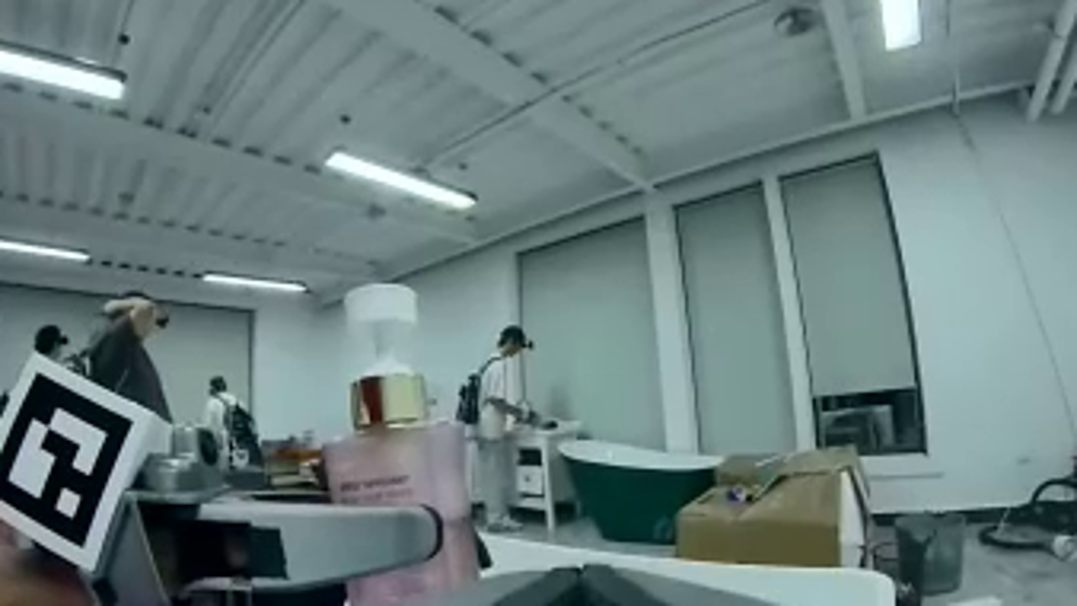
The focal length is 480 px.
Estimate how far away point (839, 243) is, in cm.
327.8
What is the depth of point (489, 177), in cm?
394.9
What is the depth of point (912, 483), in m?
2.770
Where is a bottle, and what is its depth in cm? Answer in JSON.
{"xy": [396, 457], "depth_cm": 20.6}
